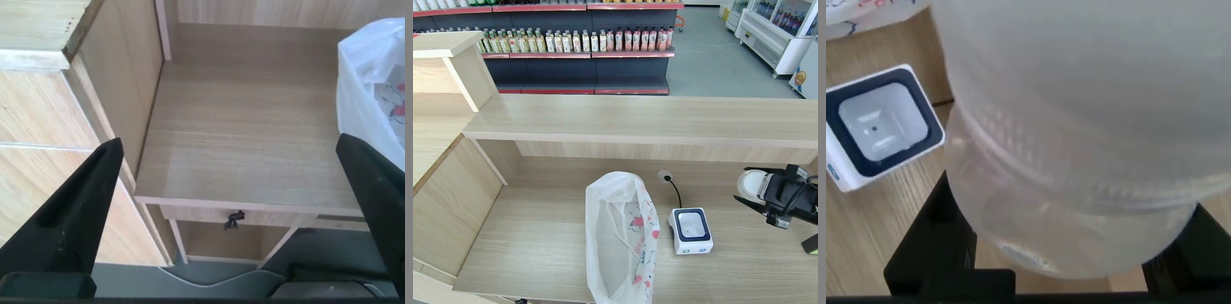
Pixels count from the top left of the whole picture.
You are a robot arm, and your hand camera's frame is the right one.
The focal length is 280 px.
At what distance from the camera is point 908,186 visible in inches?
13.02

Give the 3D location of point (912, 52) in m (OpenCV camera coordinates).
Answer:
(-0.149, -0.128, 0.350)

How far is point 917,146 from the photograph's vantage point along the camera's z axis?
0.28 metres

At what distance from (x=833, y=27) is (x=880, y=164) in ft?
0.45

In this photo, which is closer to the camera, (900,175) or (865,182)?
(865,182)

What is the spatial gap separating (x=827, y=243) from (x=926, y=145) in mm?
140

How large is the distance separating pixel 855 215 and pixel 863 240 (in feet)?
0.10

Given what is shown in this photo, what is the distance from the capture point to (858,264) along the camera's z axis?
0.29 meters

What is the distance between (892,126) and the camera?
0.882 ft

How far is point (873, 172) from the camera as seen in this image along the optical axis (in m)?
0.26

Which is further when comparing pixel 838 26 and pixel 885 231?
pixel 885 231

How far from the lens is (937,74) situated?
1.213 ft

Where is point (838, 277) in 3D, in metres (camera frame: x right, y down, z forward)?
(-0.195, 0.129, 0.277)

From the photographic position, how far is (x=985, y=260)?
36.9 centimetres

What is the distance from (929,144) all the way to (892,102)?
0.175 ft

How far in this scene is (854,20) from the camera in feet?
0.82
